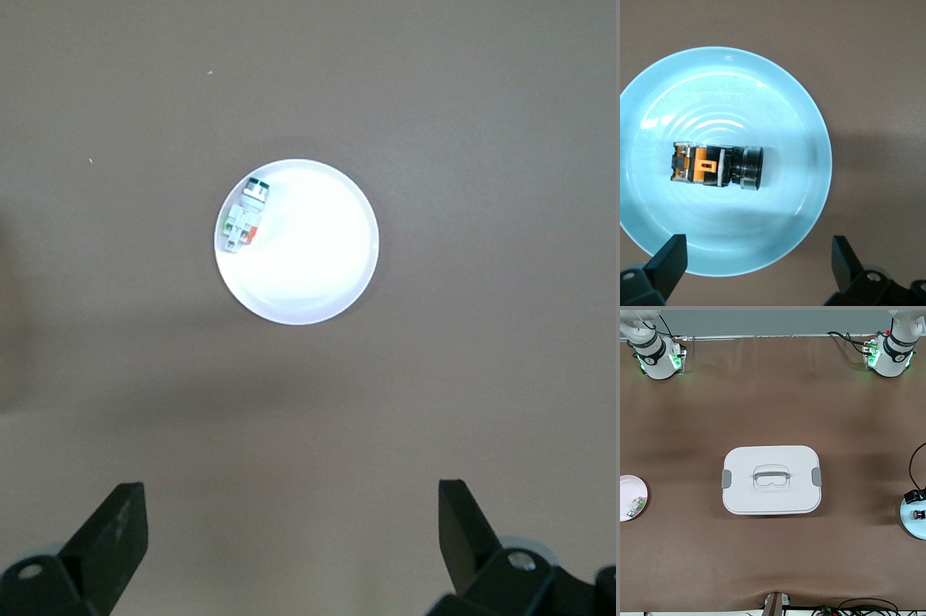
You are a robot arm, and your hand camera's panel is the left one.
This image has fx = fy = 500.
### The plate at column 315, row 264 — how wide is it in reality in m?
0.186 meters.

